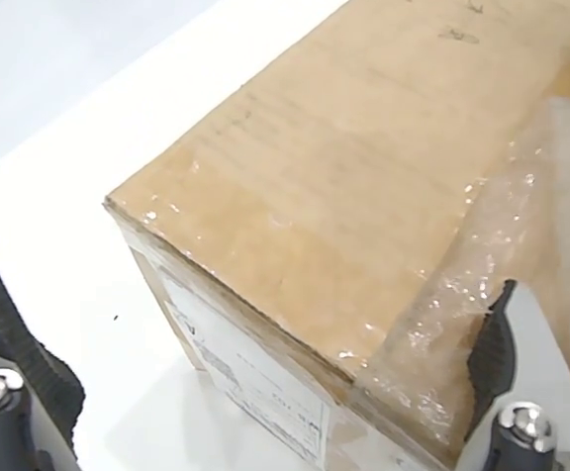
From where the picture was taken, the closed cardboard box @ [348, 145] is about 15.8 centimeters away.
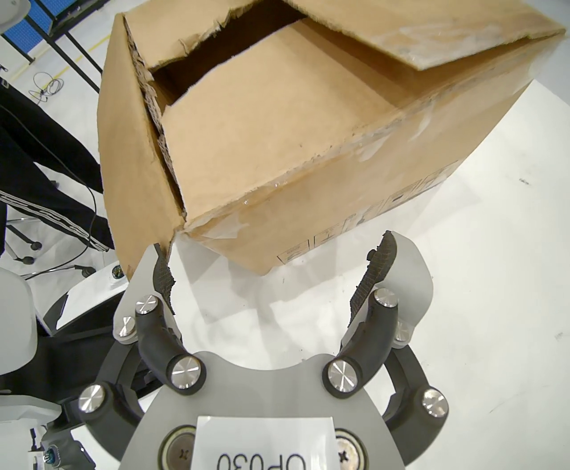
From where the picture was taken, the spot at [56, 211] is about 79.2 centimeters away.
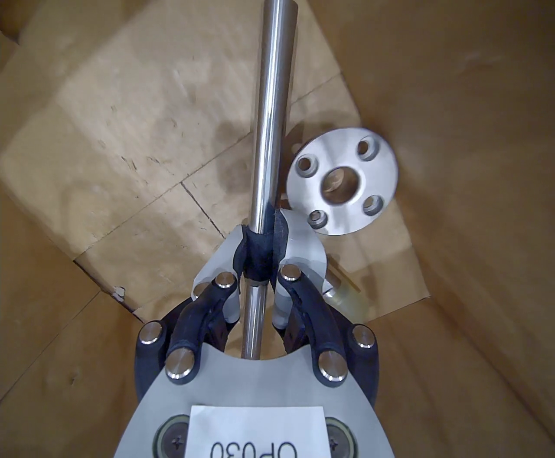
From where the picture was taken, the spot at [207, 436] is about 6.2 centimeters away.
